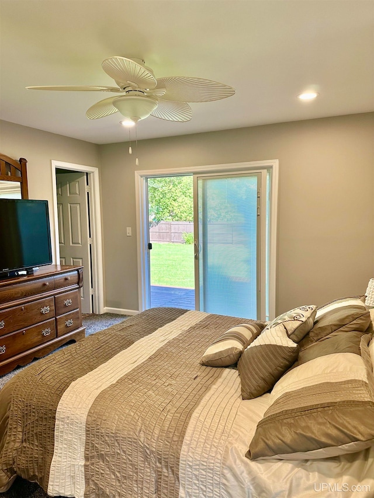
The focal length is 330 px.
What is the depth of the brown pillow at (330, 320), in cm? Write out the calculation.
Endpoints: (299, 343), (370, 323)
Real size ~ 38.2 cm
Size in the image = sqrt((370 - 299)**2 + (343 - 323)**2) = 74 px
Depth = focal length * real size / size in the image = 330 * 38.2 / 74 = 170.4 cm
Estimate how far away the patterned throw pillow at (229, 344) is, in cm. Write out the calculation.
Endpoints: (200, 362), (266, 324)
Real size ~ 43.3 cm
Size in the image = sqrt((266 - 200)**2 + (362 - 324)**2) = 76 px
Depth = focal length * real size / size in the image = 330 * 43.3 / 76 = 188.0 cm
